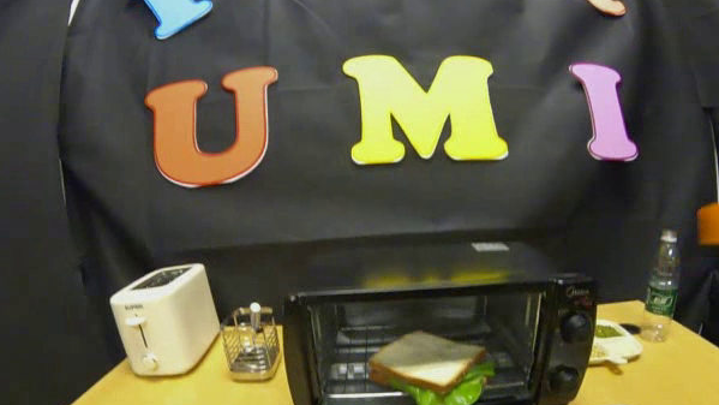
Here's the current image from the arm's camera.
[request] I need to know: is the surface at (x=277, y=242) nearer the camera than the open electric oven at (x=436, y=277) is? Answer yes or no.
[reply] No.
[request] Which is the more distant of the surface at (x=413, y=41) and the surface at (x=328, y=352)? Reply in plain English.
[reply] I think the surface at (x=413, y=41).
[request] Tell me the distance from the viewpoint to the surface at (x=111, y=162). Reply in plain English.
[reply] Roughly 0.739 m.
